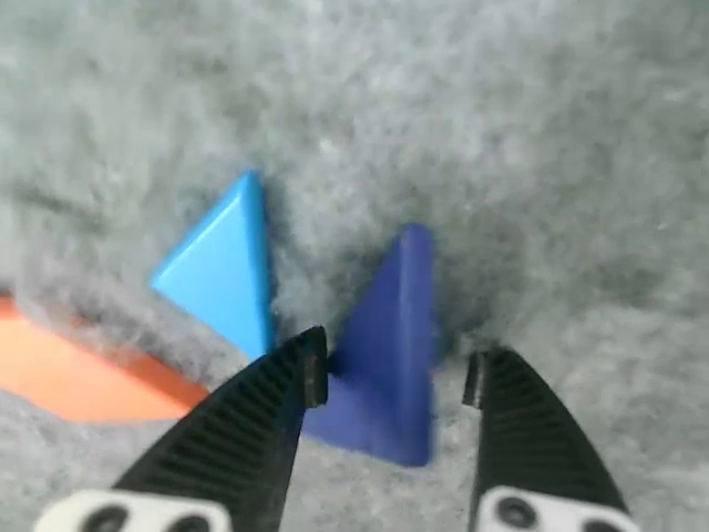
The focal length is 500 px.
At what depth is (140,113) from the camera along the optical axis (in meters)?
0.096

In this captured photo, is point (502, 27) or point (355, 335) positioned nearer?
point (502, 27)

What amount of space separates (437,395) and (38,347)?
0.316 ft

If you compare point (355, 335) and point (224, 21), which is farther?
point (355, 335)

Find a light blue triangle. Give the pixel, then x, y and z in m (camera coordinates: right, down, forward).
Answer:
[223,272], at (-0.030, 0.001, 0.105)

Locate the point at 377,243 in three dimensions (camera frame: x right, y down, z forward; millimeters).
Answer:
(3, -5, 109)

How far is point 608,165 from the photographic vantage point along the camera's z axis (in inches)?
3.76

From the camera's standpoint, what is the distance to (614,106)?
0.090m

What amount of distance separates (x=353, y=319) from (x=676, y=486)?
0.105 metres

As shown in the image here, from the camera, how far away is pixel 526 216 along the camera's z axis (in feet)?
0.337

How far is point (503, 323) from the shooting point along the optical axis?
0.384 feet

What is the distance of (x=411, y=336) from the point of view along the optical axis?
102 millimetres

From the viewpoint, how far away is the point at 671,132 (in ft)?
0.299

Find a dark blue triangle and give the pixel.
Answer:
(388, 355)

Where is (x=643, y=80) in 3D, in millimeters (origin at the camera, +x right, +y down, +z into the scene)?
(48, -32, 87)

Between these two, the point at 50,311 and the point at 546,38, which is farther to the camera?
the point at 50,311

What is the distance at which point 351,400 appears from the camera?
0.117 metres

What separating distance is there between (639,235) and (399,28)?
63mm

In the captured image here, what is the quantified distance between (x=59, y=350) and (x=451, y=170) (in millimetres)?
98
